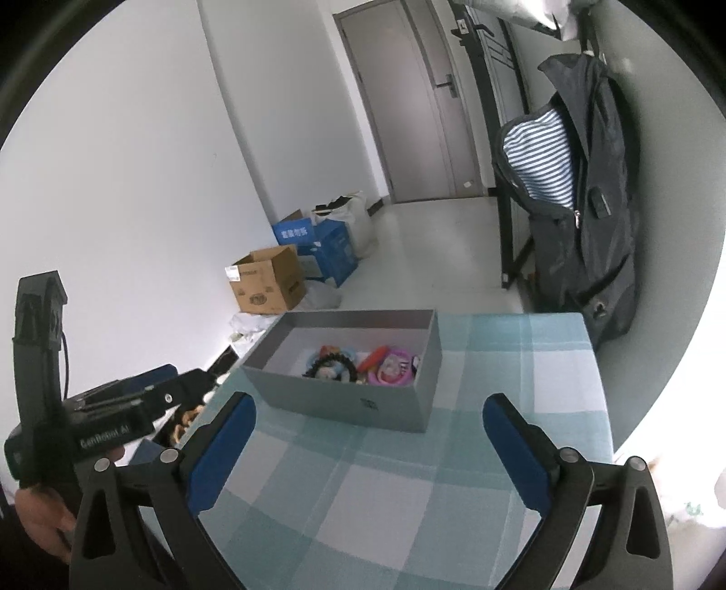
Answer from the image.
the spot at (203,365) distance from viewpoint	0.984 m
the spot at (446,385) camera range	0.256 m
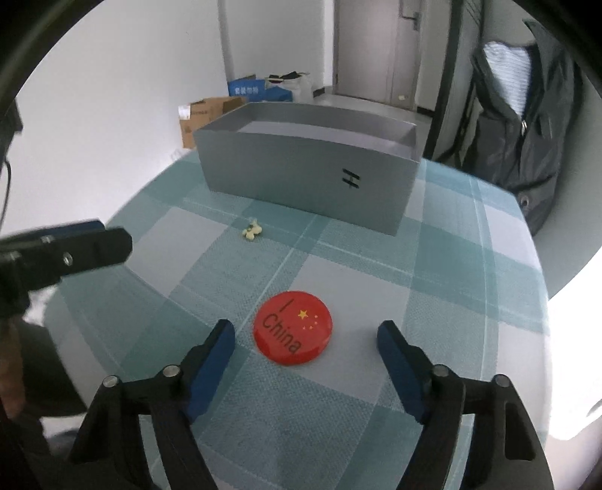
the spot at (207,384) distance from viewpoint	0.072 m
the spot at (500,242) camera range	0.161 m
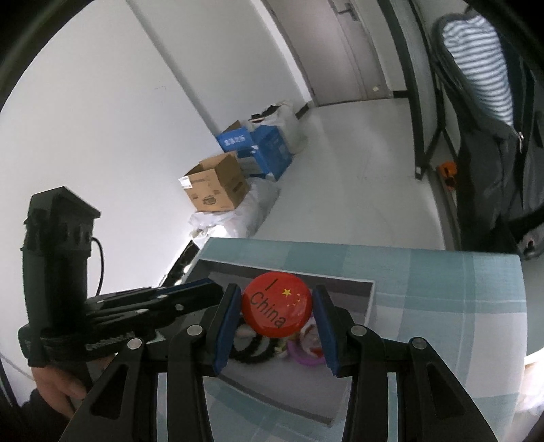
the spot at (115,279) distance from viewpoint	0.745 m
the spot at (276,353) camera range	0.171 m
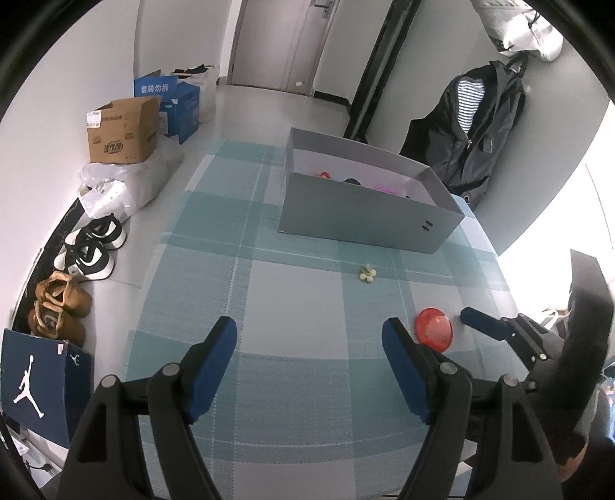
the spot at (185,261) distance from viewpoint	0.165 m
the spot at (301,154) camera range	0.241 m
